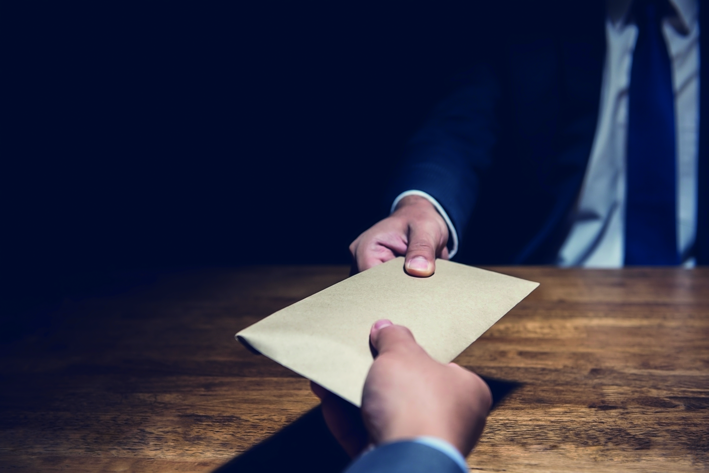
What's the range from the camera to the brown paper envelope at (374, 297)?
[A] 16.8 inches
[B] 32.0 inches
A

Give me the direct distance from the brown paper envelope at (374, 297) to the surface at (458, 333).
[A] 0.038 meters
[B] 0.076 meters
B

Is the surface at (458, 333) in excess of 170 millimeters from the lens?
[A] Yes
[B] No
A

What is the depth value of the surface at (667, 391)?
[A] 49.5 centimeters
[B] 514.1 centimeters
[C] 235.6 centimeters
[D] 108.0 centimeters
A

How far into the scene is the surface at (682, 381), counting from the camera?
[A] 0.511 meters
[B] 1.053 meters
A

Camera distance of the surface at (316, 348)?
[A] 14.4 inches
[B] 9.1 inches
A

